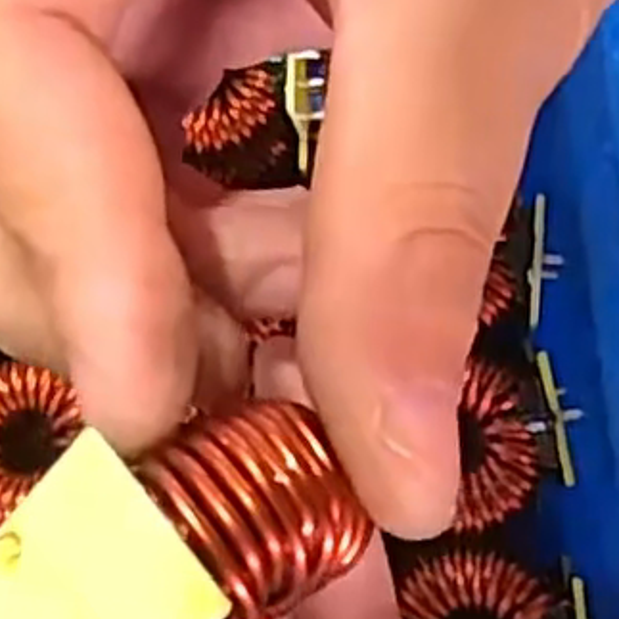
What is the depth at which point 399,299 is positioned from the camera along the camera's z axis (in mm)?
117

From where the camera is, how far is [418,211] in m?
0.119

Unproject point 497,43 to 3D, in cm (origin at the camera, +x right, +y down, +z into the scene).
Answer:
(1.9, -2.7, 12.5)

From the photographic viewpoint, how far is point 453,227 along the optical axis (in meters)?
0.120

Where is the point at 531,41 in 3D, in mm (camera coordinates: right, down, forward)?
(23, -27, 126)

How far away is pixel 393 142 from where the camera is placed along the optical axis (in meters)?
0.121

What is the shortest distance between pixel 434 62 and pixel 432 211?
16mm

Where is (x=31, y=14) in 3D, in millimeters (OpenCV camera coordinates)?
(-25, -27, 108)

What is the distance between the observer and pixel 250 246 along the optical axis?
0.137 metres

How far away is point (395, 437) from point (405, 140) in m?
0.029

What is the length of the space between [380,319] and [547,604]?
0.473ft

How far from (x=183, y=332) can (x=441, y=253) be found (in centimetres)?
2.6

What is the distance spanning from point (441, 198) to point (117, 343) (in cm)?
3.5

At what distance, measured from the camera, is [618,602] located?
25.6cm

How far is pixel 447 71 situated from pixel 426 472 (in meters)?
0.040

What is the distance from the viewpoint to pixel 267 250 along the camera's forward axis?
0.137m

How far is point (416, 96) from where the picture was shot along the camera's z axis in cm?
12.2

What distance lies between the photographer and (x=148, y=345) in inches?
4.29
